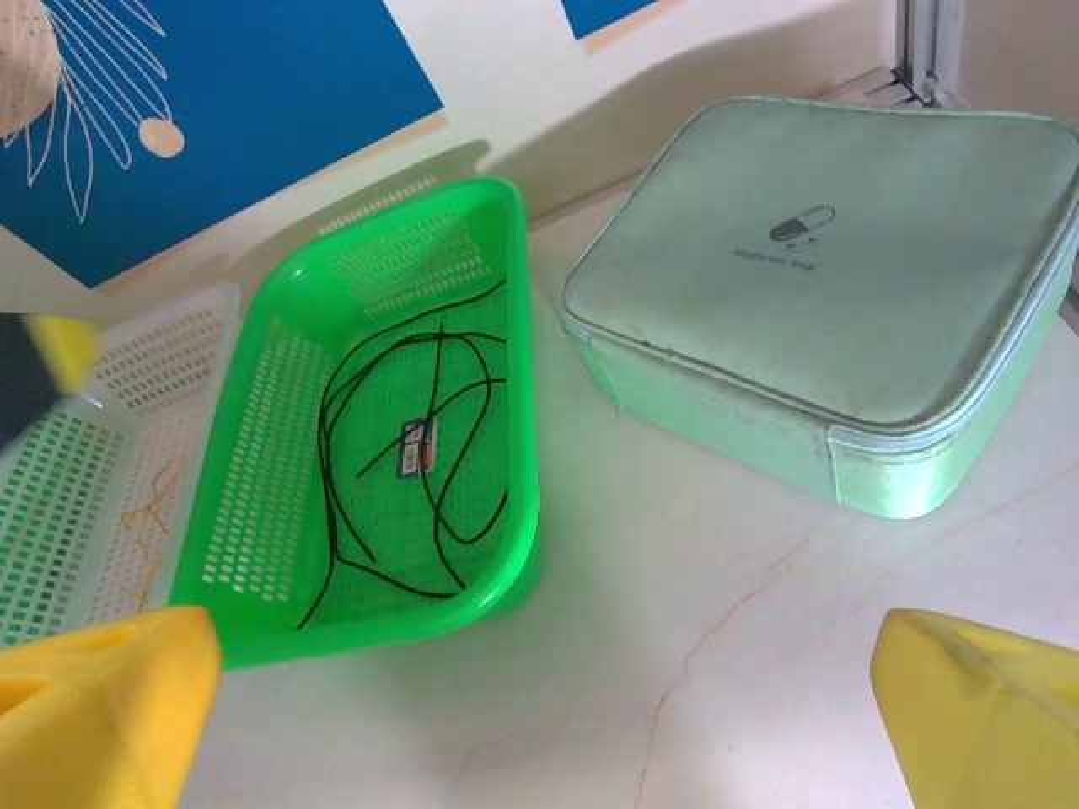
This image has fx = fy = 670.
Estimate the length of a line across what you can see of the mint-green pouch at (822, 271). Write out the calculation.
True span ≈ 23.8 cm
Opposite edges: (741, 461), (891, 111)
Apparent span = √((891 − 741)² + (461 − 111)²) = 381 px
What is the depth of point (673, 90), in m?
0.589
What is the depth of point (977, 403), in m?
0.300
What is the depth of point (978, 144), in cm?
37.1
